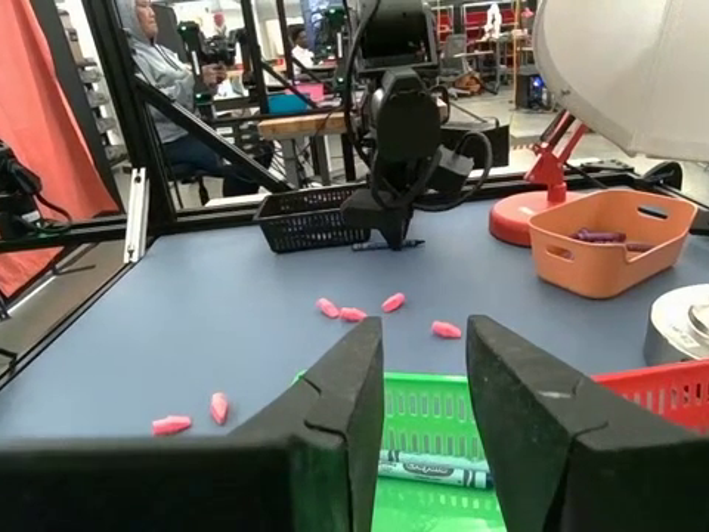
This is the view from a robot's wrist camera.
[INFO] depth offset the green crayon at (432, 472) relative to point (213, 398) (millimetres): -81
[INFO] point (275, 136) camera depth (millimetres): 2053
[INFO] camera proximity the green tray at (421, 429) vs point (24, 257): green tray at (421, 429)
